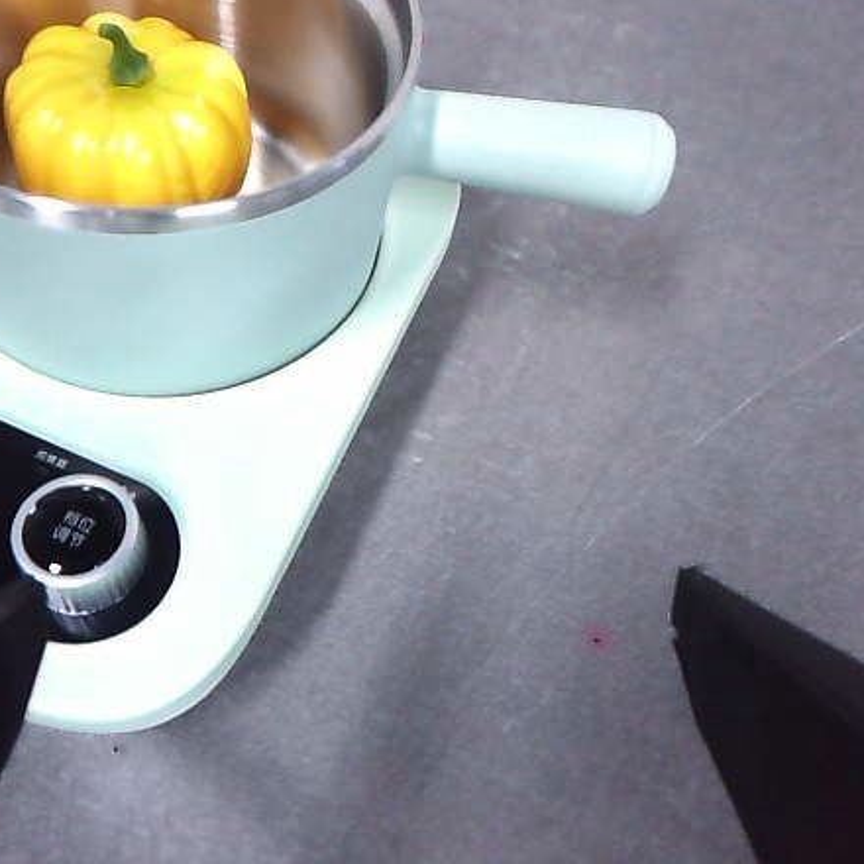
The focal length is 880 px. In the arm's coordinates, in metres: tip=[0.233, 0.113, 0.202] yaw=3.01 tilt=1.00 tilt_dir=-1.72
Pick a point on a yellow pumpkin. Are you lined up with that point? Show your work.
Yellow pumpkin: at (126, 112)
Going straight down, the gripper lands at: (336, 837)
Offset right in the picture ~ -0.072 m
Offset up in the picture ~ 0.179 m
Picture right, in the arm's axes = (cos(yaw), sin(yaw)) = (cos(3.01), sin(3.01)) = (-0.991, 0.131)
Picture up, in the arm's axes = (-sin(yaw), cos(yaw)) = (-0.131, -0.991)
Move = offset right * picture right + offset up * picture up = -0.072 * (-0.991, 0.131) + 0.179 * (-0.131, -0.991) = (0.048, -0.187) m
Target = tip + move = (0.233, 0.113) + (0.048, -0.187) = (0.281, -0.074) m
Distance to move = sqrt(0.048**2 + (-0.187)**2) = 0.193 m
Lined up (within 0.02 m)? 0.193 >= 0.02, so no
